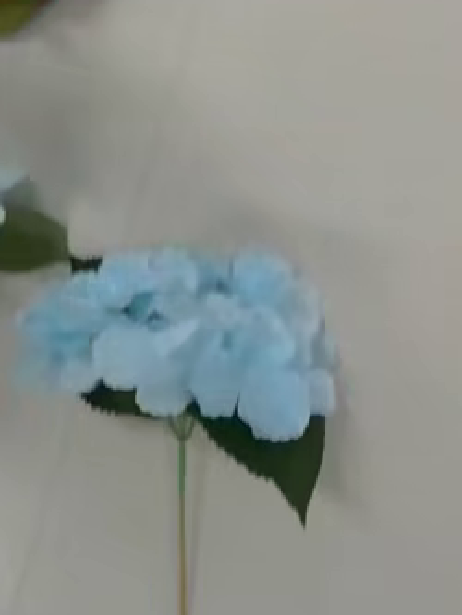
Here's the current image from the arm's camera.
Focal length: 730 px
Estimate the camera's range to pixel (387, 516).
41.2 cm.
Estimate the camera's range to pixel (344, 241).
39.5 cm.
Estimate the camera's range to pixel (137, 479).
47.7 cm.
Estimate the camera's range to pixel (398, 104).
37.0 cm.
Estimate the camera's range to pixel (113, 495).
48.7 cm.
Estimate the camera's range to pixel (95, 588).
50.5 cm.
What's the camera depth reading for pixel (231, 375)?
34.9 cm.
